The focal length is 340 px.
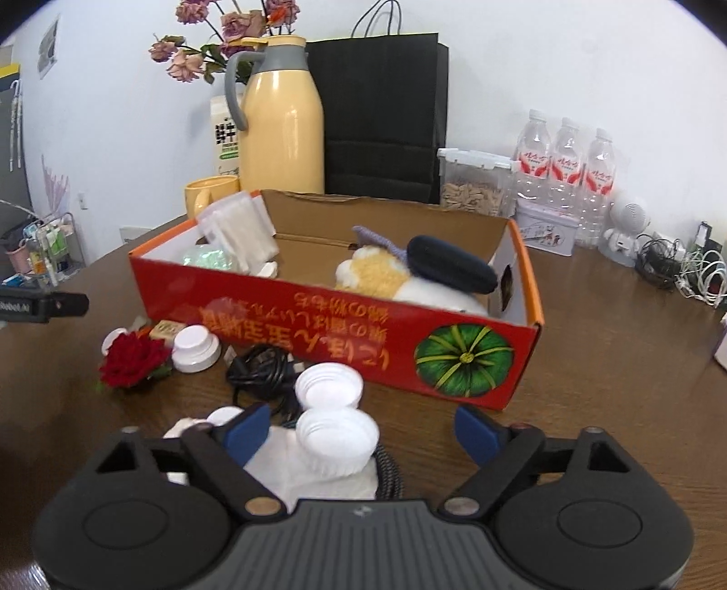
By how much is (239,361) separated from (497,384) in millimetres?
171

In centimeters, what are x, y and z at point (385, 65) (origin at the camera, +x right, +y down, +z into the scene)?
(3.4, -42.8, 42.8)

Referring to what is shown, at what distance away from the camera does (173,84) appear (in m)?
0.67

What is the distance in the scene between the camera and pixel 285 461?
0.15m

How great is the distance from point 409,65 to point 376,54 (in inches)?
2.56

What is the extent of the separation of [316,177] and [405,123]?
6.72 inches

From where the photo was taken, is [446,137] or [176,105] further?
[176,105]

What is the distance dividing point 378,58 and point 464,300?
0.47 m

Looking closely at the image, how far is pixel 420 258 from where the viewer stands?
240 mm

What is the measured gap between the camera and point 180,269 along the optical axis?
0.23 m

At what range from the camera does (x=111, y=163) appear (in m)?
0.92

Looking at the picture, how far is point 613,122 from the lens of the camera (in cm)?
40.0

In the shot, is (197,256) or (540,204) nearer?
(197,256)

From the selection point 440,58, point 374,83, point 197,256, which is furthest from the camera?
point 374,83

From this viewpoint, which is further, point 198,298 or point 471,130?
point 471,130

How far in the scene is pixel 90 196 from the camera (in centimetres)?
107.2

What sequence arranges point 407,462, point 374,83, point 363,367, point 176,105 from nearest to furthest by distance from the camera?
point 407,462
point 363,367
point 374,83
point 176,105

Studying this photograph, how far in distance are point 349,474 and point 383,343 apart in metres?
0.09

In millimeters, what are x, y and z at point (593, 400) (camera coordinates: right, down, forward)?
(182, 58, 219)

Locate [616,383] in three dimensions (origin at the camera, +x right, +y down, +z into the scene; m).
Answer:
(0.220, 0.049, 0.233)

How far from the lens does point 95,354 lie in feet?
0.80

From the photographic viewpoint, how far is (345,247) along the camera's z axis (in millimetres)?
427

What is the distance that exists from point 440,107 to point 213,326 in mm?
476
